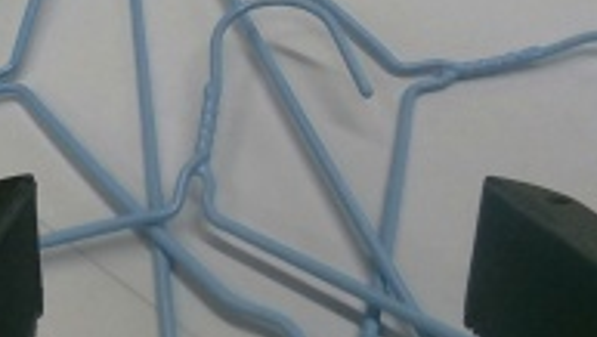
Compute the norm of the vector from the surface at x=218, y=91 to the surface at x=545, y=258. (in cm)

18

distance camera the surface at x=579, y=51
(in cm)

29

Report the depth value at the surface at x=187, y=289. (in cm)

21

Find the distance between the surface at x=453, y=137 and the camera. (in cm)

25

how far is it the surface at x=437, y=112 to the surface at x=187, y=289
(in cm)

12

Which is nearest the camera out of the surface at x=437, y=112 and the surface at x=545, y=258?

surface at x=545, y=258

